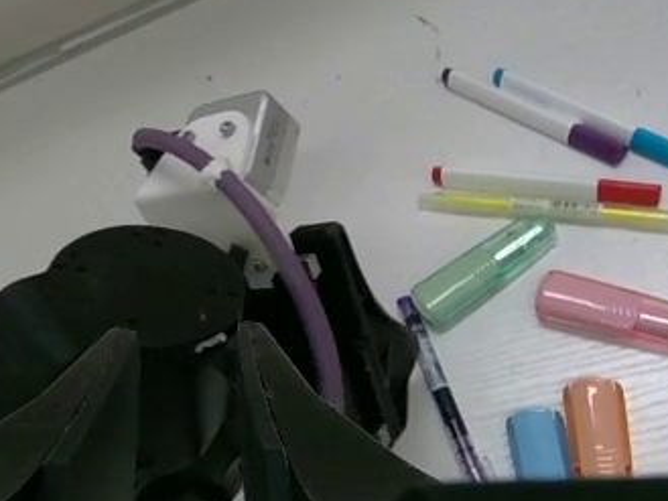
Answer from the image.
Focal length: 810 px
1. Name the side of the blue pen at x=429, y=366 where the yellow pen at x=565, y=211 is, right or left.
Right.
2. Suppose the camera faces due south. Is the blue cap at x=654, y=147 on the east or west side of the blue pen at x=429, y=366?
West.
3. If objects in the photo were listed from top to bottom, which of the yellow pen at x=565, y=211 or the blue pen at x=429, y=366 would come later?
The blue pen.
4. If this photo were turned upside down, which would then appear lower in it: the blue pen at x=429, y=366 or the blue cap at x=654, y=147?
The blue cap.
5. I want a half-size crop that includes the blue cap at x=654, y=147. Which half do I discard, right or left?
Left.
